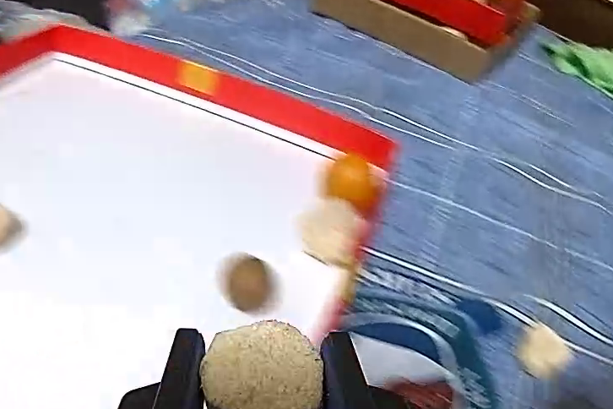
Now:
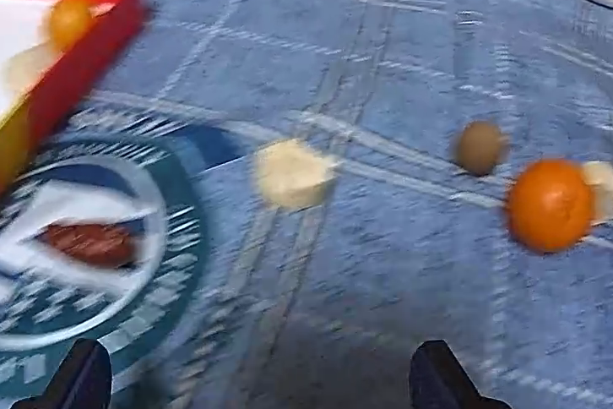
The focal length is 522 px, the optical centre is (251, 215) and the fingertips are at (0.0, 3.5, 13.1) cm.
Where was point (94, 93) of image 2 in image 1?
[368, 250]
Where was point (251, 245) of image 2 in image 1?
[522, 405]
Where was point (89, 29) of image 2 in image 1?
[371, 191]
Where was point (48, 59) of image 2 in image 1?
[350, 218]
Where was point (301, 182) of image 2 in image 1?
[552, 359]
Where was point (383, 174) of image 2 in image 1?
[591, 354]
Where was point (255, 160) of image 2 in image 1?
[518, 338]
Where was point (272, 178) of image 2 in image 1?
[534, 356]
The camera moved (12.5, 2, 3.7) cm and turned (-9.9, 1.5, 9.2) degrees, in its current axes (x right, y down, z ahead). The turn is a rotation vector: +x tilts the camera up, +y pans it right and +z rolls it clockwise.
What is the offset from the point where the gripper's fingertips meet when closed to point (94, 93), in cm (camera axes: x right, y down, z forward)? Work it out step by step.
Match in image 1: (368, 250)
Lens distortion: small
Corrected for the turn = (368, 250) rotated by (9.9, -1.5, -9.2) degrees = (351, 142)
Disparity in x = 351 - 94 = 257 px
Pixels from centre = 351 - 251 = 100 px
Depth = (focal length * move right - pixels from centre * move ahead) / disparity = (522 * 12.5 - 100 * 3.7) / 257 = (6525 - 370) / 257 = 6155 / 257 = 23.9 cm
Right of the camera ~ -7.6 cm
Down from the camera ~ -5.9 cm
Offset = (right, down, depth) - fingertips = (-7.6, -5.9, 23.9) - (0.0, 3.5, 13.1) = (-7.6, -9.4, 10.8) cm
Between the fingers? no
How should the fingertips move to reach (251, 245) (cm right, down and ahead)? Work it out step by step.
Match in image 1: (522, 405)
Lens distortion: too large to triangulate
Depth by eye ~ 17.6 cm
Right of the camera = (x - centre x) * depth / focal length = (251 - 251) * 17.6 / 522 = 0.0 cm
Down from the camera = (y - centre y) * depth / focal length = (245 - 215) * 17.6 / 522 = 1.0 cm
Offset = (right, down, depth) - fingertips = (0.0, 1.0, 17.6) - (0.0, 3.5, 13.1) = (0.0, -2.5, 4.5) cm
Between the fingers? no
